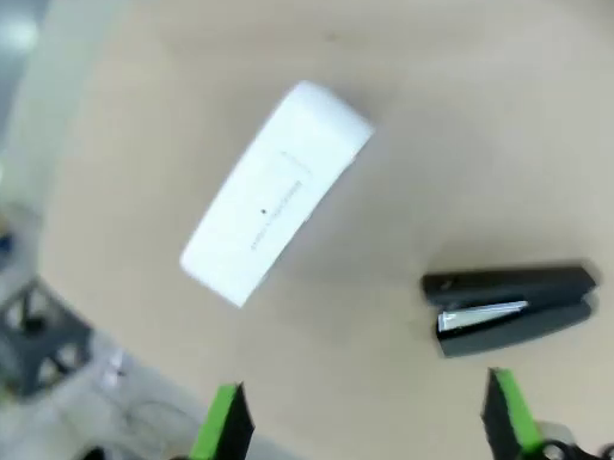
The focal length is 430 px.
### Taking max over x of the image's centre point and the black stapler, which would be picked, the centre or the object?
the object

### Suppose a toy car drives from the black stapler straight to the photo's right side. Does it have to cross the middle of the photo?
no

